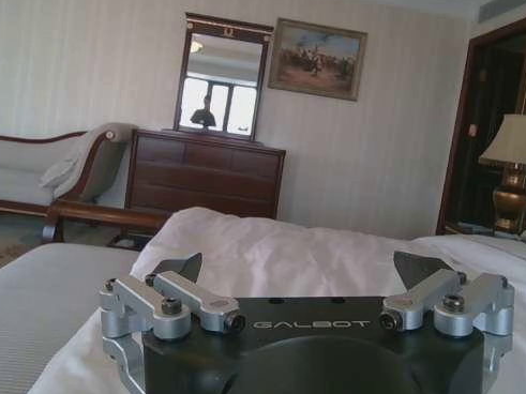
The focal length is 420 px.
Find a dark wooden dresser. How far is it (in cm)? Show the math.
Location: (180, 169)
Edge pixels: (130, 168), (280, 184)
Span in the image = √((280 − 130)² + (184 − 168)²) = 151 px
Actual span ≈ 113.9 cm
Depth = focal length × actual span / span in the image = 420 × 113.9 / 151 = 316.8 cm
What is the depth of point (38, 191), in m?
2.863
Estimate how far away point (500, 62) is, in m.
3.673
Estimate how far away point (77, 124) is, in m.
3.569
